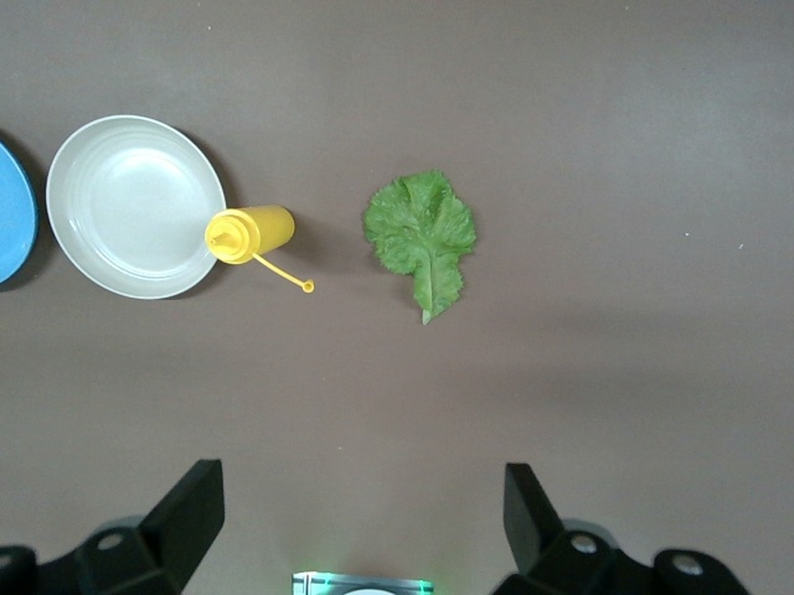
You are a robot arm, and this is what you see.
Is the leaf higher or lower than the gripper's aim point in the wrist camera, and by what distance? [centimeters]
up 10.0 centimetres
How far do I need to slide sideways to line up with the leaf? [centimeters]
right 3.3 centimetres
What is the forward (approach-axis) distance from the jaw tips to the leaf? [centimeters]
37.4 centimetres
